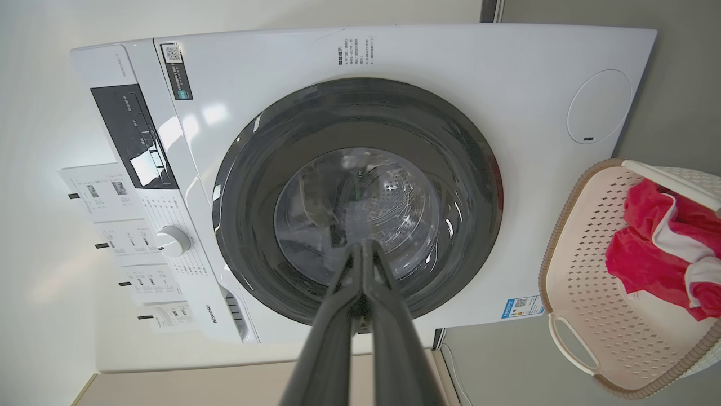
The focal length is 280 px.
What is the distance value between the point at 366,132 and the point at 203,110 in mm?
246

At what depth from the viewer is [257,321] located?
65.4 centimetres

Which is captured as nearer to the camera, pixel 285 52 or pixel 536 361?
pixel 285 52

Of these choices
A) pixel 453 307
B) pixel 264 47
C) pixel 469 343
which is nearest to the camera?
pixel 264 47

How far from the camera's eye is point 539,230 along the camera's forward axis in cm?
55.0

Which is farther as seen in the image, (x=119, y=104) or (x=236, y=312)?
(x=236, y=312)

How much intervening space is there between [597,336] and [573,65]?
43.3cm

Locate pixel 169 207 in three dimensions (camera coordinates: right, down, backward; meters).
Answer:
(-0.346, -0.032, -0.500)

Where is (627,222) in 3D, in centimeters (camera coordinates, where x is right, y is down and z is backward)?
(39.9, -0.4, -40.7)

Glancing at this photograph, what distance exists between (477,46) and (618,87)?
257 millimetres

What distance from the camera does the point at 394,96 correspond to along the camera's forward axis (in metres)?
0.397

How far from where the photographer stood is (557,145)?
1.557ft

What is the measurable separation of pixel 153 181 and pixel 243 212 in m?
0.169

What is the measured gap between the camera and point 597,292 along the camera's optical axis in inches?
19.48

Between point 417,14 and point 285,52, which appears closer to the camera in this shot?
point 285,52

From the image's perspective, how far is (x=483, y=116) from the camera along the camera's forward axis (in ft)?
1.448

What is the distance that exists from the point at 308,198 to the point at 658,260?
552mm

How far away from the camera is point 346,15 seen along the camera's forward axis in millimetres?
754

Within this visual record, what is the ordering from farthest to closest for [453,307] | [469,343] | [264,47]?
[469,343], [453,307], [264,47]

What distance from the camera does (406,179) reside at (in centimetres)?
49.9

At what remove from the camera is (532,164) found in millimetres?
486

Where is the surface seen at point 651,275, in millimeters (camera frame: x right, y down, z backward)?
(441, 76, -407)

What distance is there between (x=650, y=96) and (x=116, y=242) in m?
1.455
